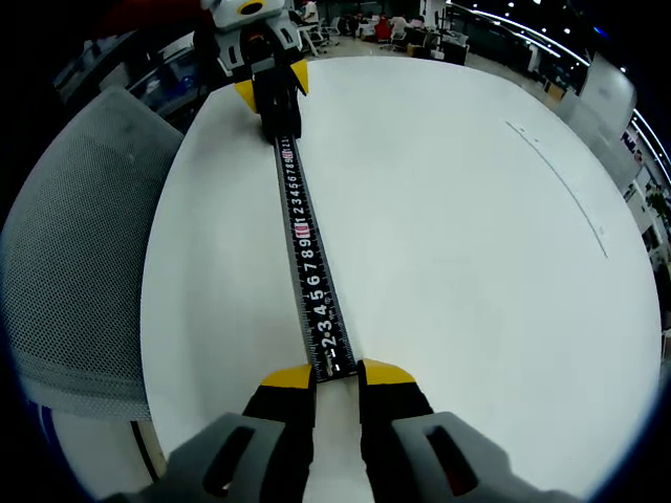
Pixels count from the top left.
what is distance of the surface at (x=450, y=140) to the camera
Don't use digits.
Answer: twenty-three centimetres
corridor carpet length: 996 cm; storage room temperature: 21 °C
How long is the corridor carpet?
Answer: 996 cm
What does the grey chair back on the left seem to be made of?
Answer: It seems to be made of woven mesh fabric.
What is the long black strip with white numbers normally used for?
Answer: Measuring lengths
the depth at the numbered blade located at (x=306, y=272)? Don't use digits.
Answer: fifteen centimetres
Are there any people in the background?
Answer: Yes, a few
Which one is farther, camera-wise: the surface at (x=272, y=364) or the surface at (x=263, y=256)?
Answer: the surface at (x=263, y=256)
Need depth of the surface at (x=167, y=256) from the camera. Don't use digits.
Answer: seventeen centimetres
